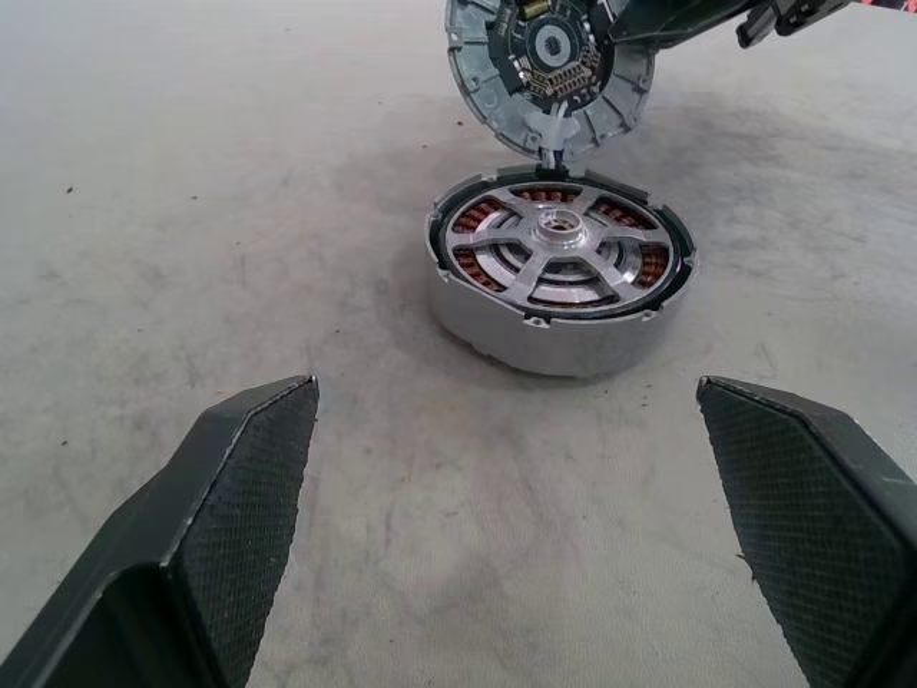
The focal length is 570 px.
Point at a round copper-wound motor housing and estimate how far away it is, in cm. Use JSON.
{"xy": [559, 275], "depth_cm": 19.4}
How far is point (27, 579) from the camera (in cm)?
14.1
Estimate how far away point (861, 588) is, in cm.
6.3
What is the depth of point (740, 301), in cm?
23.1
